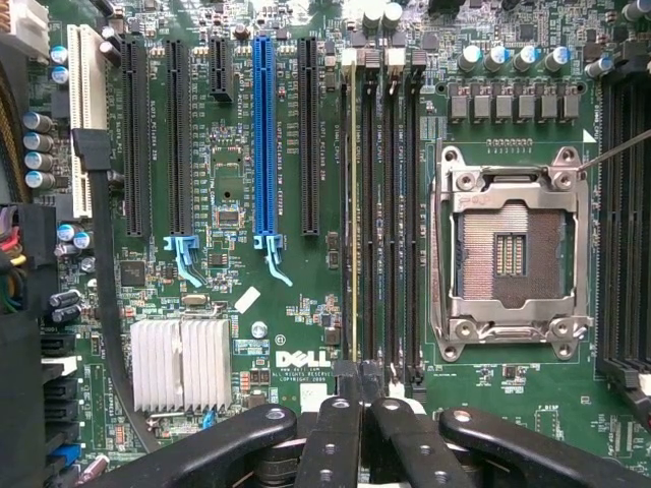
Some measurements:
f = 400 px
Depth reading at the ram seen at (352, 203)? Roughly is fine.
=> around 183 millimetres
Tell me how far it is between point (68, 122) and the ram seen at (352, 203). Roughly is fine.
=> around 143 millimetres
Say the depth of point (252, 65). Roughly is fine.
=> around 189 millimetres
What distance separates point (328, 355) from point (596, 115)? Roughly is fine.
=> around 174 millimetres
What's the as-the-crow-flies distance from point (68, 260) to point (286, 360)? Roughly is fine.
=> around 117 millimetres
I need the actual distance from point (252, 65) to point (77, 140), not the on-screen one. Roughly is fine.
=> around 85 millimetres
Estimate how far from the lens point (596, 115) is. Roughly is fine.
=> around 191 millimetres
